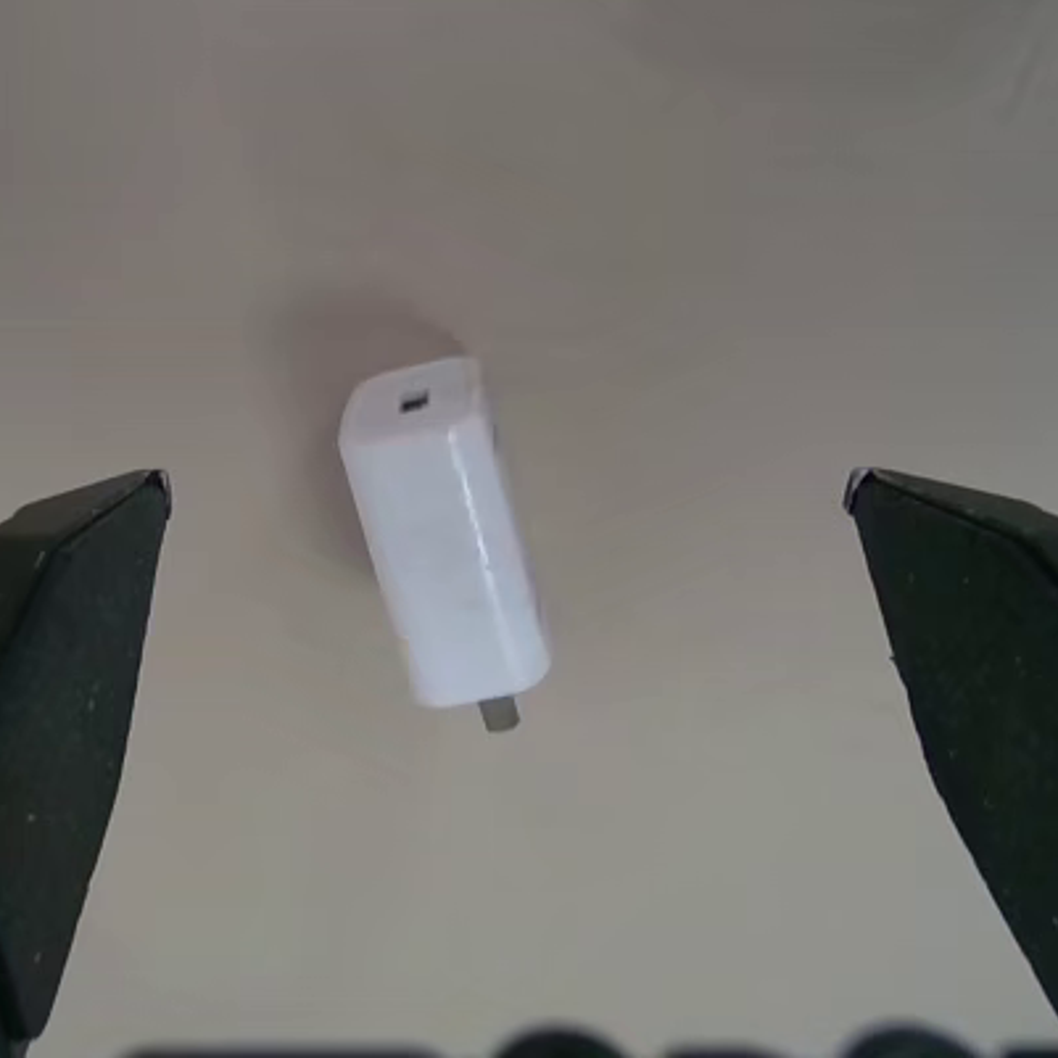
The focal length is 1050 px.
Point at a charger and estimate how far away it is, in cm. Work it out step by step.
Location: (447, 531)
Endpoints: (376, 568), (517, 533)
Apparent size = sqrt((517 - 376)^2 + (568 - 533)^2) = 145 px
Physical size: about 2.2 cm
Depth = focal length * physical size / apparent size = 1050 * 2.2 / 145 = 15.9 cm
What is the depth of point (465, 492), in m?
0.151
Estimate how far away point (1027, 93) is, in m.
0.155
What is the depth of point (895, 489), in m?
0.097
